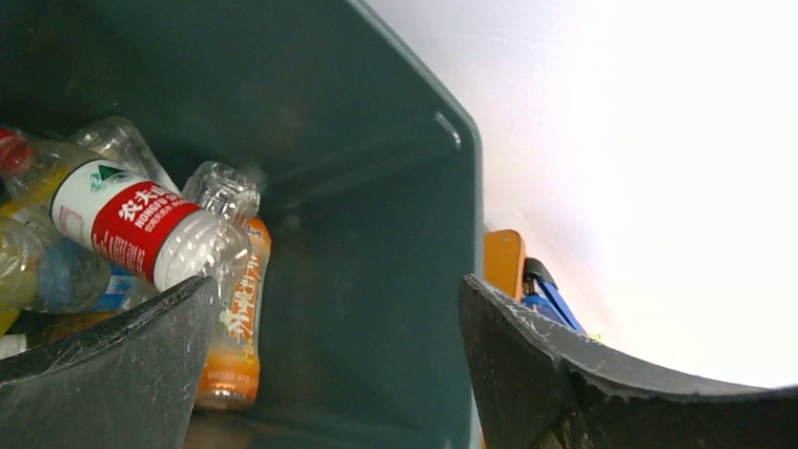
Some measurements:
Between the bin @ [223, 45] and the image centre, which has the smaller pixel x-coordinate, the centre or the object?
The object.
If every pixel's y were replaced by height minus y, which side would the bin @ [223, 45] land on, right or left?
Left.
Looking from the bottom of the picture upward, is the red cap @ [3, 150] seen later than the orange-label bottle @ [229, 380]?
Yes.
Seen from the camera, does reaching the red cap @ [3, 150] from its right put the hand between the orange-label bottle @ [229, 380] and the red cap @ [3, 150]?
Yes.
